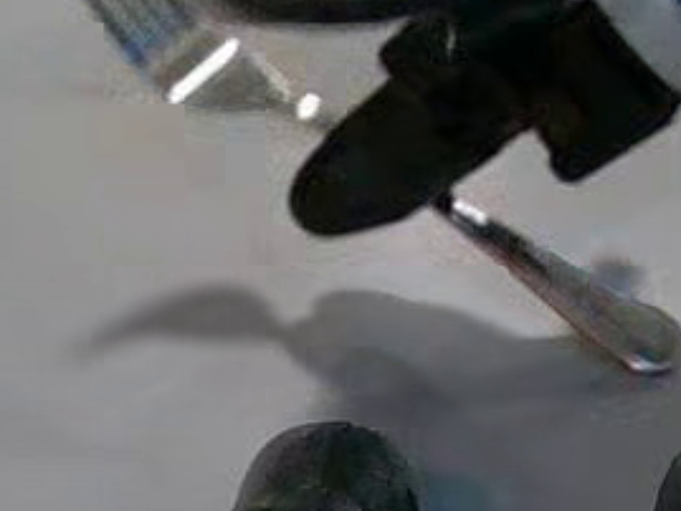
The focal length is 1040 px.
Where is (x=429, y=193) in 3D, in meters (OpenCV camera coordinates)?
(0.020, -0.013, 0.232)

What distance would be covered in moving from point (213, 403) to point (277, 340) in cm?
2.5

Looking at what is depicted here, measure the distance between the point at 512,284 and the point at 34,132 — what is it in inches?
7.52

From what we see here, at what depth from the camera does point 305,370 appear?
0.833 ft

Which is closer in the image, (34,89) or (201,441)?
(201,441)

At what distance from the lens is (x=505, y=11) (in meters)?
0.13

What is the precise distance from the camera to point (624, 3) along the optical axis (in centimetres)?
18.1

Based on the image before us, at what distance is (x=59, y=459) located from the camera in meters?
0.24

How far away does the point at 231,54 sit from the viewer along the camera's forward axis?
0.26m

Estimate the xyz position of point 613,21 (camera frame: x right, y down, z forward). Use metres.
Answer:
(0.049, -0.042, 0.185)

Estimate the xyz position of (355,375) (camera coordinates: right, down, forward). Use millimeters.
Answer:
(4, 30, 249)

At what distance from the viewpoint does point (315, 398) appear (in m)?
0.24

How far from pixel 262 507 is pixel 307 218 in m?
0.18

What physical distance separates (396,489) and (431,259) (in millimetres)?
186

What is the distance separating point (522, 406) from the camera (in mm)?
232

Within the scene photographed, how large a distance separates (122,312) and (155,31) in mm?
76

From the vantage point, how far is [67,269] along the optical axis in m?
0.30

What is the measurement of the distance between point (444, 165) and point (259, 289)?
8.1 centimetres

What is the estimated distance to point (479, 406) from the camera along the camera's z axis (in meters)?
0.23

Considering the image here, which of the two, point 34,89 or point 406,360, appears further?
point 34,89
